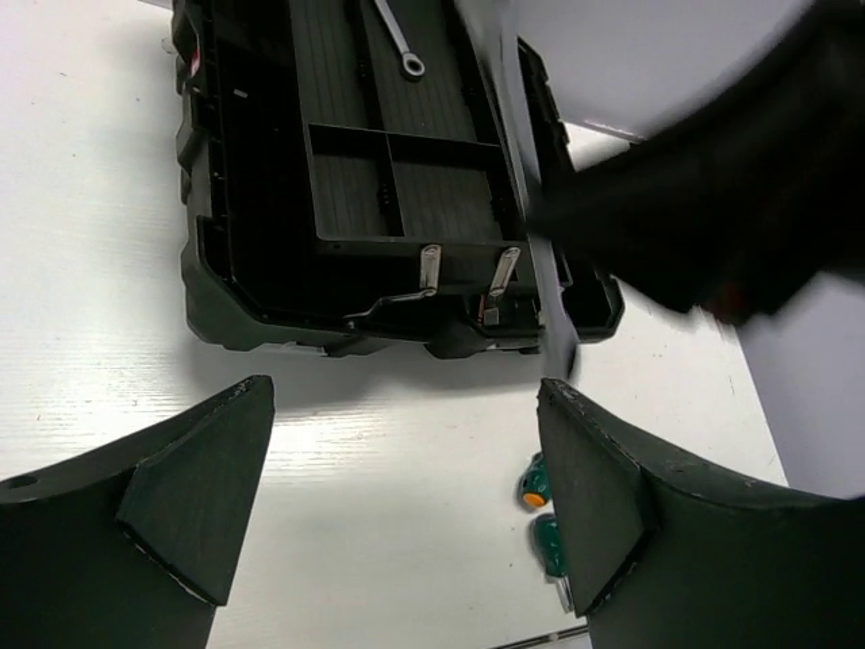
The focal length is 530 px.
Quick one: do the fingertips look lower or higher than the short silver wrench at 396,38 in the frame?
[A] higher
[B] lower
B
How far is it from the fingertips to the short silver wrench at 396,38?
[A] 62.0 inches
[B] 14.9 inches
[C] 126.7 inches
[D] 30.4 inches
B
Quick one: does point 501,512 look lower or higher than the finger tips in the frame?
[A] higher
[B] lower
B
